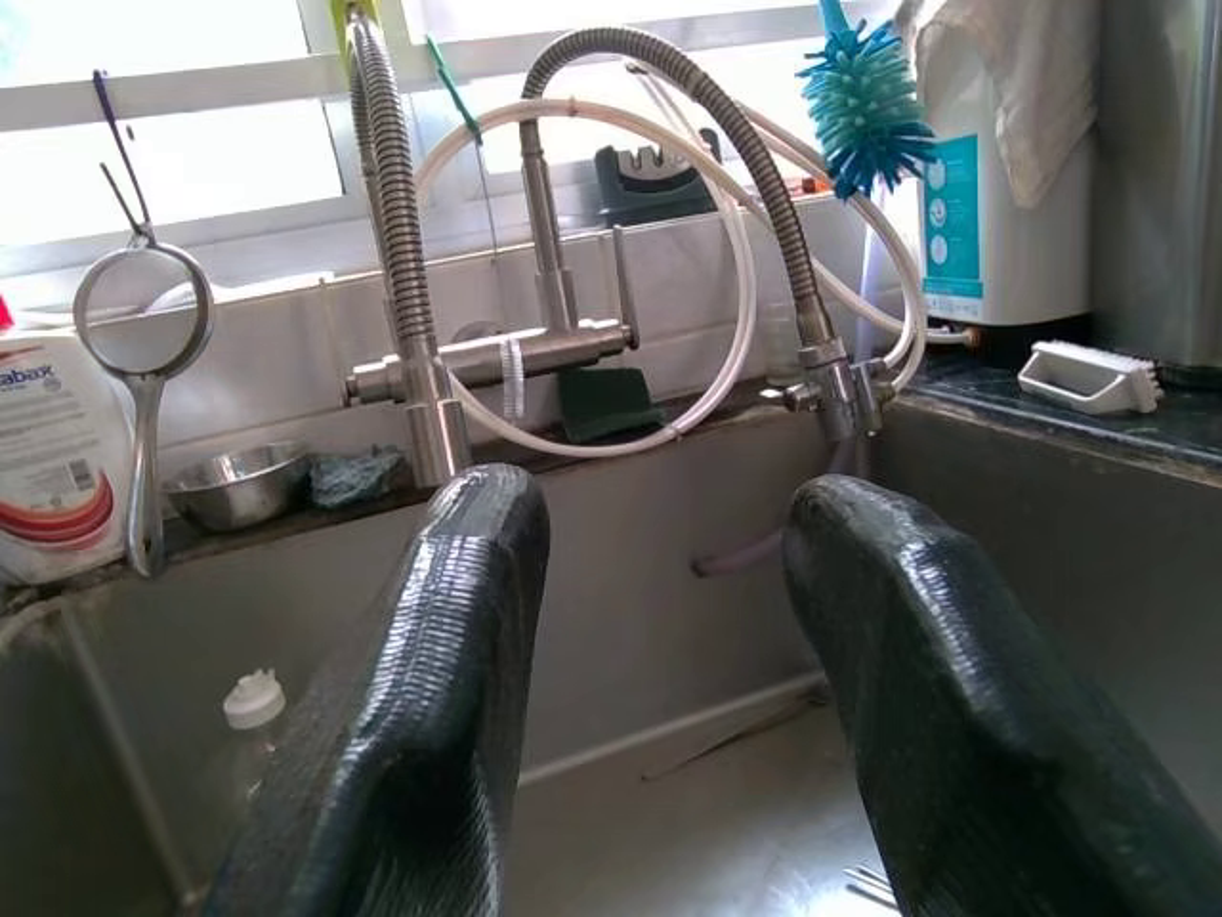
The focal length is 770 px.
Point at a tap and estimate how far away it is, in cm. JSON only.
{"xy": [401, 289], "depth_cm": 30.0}
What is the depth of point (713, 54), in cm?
55.3
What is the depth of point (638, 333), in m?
0.509
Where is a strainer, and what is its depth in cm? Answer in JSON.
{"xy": [140, 325], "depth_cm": 45.5}
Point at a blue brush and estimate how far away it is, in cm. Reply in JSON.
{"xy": [863, 106], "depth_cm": 40.4}
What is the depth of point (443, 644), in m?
0.061
